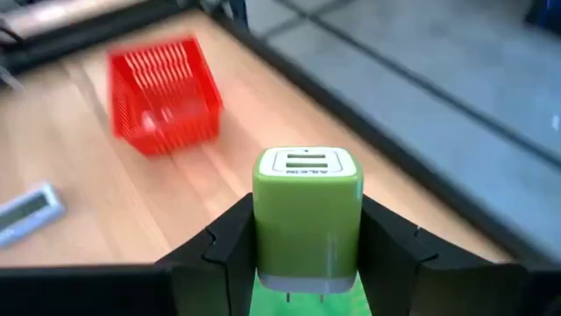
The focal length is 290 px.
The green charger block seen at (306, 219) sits 8.1 centimeters from the camera.
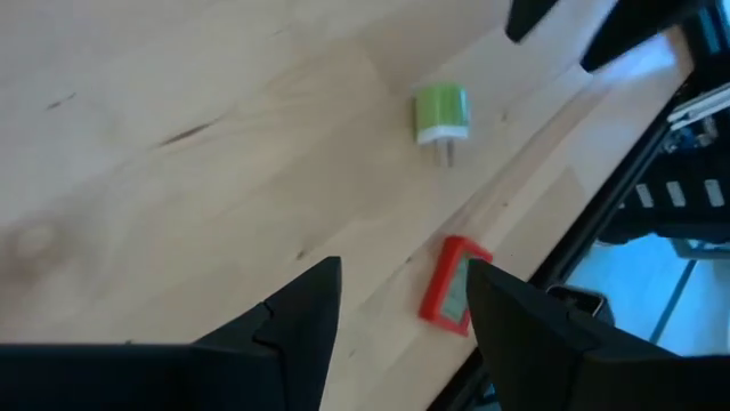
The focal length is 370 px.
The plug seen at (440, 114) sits 23.4 centimeters from the camera.
